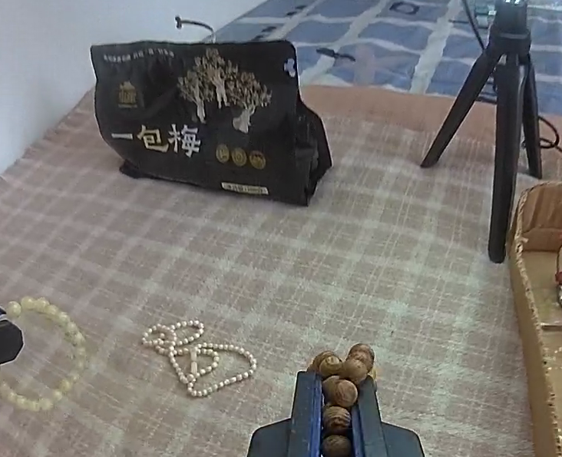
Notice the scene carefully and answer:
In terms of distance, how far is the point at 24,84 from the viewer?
1.866 ft

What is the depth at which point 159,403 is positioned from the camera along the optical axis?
11.51 inches

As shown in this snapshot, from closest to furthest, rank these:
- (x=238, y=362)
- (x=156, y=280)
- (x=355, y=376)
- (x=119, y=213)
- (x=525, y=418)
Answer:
(x=355, y=376) → (x=525, y=418) → (x=238, y=362) → (x=156, y=280) → (x=119, y=213)

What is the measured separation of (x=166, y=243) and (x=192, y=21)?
0.627 metres

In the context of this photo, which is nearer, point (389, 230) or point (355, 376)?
point (355, 376)

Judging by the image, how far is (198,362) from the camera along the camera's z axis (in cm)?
31.4

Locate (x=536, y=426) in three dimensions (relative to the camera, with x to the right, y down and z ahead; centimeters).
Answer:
(14.4, 11.2, 22.4)

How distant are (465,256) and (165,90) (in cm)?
30.4

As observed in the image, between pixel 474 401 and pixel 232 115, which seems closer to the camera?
pixel 474 401

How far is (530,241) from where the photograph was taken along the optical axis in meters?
0.335

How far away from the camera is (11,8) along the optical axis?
50.7 centimetres

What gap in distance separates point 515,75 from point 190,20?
2.345 ft

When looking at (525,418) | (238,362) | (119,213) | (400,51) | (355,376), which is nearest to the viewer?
(355,376)

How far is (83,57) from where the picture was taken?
653mm

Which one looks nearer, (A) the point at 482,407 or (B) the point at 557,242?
(A) the point at 482,407

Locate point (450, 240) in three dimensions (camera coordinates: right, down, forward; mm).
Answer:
(137, 8, 367)

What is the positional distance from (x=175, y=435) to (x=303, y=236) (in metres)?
0.191

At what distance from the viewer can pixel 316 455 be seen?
85 millimetres

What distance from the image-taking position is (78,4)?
61.1 centimetres

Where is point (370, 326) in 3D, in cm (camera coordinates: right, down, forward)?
(6.1, 6.7, 31.6)

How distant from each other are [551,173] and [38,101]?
2.153 ft

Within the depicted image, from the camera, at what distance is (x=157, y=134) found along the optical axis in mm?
452
